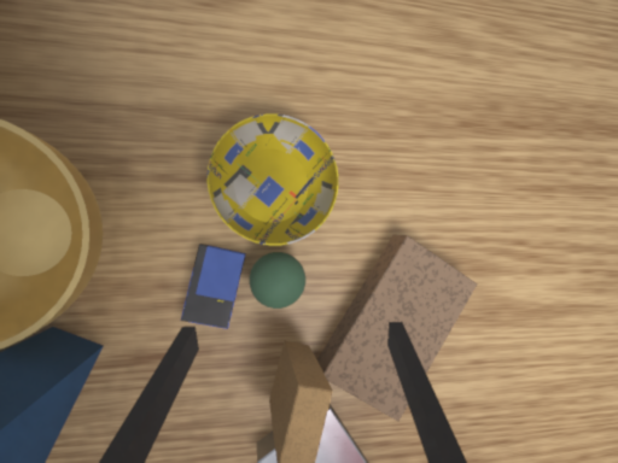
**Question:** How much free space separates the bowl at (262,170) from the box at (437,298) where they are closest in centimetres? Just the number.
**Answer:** 6.0

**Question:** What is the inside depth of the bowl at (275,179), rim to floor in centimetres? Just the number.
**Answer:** 3.1

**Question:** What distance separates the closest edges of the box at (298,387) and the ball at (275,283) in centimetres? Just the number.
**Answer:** 3.0

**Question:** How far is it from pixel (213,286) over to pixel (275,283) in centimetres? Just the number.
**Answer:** 5.1

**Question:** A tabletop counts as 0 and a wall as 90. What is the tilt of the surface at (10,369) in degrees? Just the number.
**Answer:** 90

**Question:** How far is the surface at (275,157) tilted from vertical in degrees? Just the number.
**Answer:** 90

